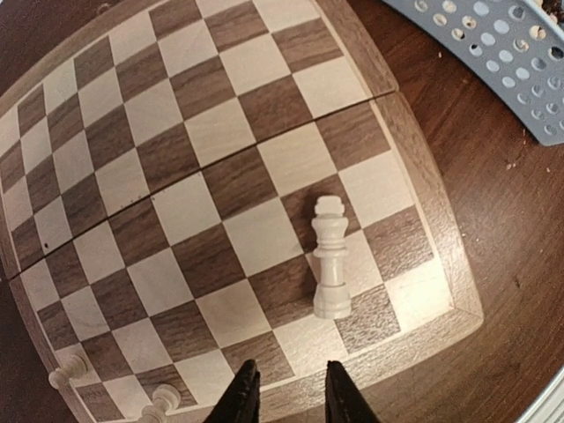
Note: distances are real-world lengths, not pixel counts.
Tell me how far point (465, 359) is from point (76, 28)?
397 millimetres

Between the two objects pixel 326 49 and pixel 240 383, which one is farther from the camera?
pixel 326 49

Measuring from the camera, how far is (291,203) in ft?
0.47

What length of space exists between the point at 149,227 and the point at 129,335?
6.5 centimetres

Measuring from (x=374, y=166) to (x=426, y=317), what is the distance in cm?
8.5

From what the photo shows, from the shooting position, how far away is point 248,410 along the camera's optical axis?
7.0cm

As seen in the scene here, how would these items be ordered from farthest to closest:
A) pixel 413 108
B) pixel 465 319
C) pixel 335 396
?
1. pixel 413 108
2. pixel 465 319
3. pixel 335 396

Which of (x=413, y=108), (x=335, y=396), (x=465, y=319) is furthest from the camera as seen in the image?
(x=413, y=108)

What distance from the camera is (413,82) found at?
16.6 centimetres

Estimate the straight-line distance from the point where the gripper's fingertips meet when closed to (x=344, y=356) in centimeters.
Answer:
6.0

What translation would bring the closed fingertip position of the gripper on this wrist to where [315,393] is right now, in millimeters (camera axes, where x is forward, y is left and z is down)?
(51, -13, 43)

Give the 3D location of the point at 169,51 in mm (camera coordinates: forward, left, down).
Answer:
(143, 70, -97)

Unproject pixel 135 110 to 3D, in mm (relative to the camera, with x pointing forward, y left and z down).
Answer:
(143, 87, -61)

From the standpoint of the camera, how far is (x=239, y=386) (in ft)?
0.24

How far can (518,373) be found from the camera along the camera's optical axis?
16.6 cm

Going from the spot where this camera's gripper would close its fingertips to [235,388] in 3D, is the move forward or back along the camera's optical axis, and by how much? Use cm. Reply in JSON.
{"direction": "back", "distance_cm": 2.0}

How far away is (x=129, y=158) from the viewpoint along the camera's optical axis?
0.14 metres

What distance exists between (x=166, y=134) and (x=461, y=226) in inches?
7.12

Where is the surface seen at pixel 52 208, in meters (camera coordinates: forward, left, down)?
(0.144, 0.149, -0.007)

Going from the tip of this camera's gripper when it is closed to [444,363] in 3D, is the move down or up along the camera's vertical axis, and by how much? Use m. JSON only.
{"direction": "down", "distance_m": 0.045}

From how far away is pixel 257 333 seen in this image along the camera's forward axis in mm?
144

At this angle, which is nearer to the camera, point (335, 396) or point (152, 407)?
point (335, 396)

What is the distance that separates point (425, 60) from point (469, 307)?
15.8 cm

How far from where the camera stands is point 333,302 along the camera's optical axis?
0.14 meters

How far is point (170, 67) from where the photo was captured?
0.468 ft

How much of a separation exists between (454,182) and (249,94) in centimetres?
13.2

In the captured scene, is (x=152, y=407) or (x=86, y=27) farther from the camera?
(x=86, y=27)
